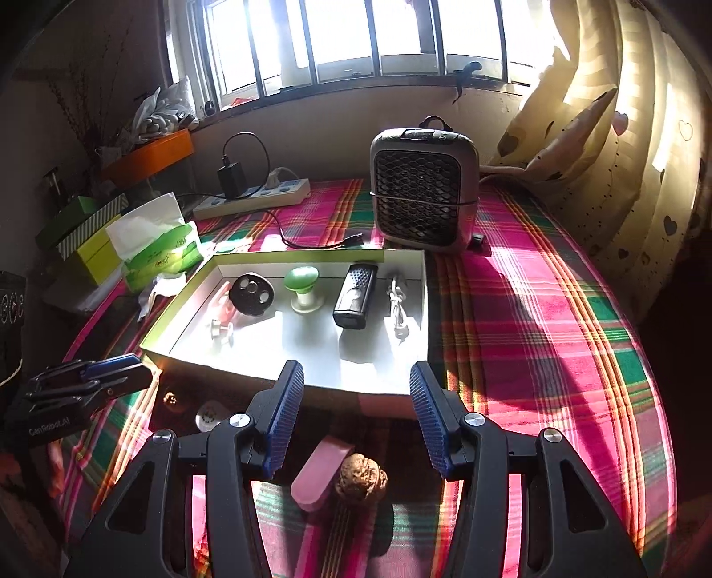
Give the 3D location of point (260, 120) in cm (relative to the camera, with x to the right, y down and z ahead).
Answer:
(-22.3, -42.6, 52.6)

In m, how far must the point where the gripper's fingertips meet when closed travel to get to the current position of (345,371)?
0.074

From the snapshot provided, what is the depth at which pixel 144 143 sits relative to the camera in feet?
1.353

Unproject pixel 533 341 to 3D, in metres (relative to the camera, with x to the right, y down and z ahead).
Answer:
(0.152, 0.036, 0.194)

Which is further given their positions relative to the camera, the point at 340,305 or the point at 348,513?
the point at 340,305

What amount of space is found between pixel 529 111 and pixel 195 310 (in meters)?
0.615

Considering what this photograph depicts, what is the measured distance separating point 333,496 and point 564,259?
351mm

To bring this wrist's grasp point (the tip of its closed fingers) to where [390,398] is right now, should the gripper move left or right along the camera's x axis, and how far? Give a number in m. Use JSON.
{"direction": "right", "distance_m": 0.020}

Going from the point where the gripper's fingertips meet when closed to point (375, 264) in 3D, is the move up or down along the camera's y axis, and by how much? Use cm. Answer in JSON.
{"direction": "up", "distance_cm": 6.9}

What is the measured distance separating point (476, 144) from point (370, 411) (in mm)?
568

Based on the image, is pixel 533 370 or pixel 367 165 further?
pixel 367 165

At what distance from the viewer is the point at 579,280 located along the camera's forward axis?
0.236m

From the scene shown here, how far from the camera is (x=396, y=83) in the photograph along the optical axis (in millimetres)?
434

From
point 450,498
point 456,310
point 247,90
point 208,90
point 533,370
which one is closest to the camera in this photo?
point 450,498

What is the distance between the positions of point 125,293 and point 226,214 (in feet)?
0.834

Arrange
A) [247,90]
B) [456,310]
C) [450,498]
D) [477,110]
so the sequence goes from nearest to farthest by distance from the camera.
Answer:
[450,498] < [456,310] < [477,110] < [247,90]

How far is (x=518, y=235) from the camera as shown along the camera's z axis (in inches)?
12.45

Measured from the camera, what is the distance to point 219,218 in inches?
19.22

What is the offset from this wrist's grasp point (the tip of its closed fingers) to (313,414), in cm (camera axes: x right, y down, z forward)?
(-2.9, 4.4, 4.8)

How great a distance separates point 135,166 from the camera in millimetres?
430

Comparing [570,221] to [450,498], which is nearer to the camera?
[450,498]

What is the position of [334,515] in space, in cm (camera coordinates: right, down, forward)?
(-1.1, 12.8, 12.4)

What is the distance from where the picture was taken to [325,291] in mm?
270

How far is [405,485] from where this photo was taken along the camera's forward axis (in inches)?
5.27

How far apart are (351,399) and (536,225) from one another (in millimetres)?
370

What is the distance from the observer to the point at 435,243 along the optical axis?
27.8 centimetres

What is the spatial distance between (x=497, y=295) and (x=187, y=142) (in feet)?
2.496
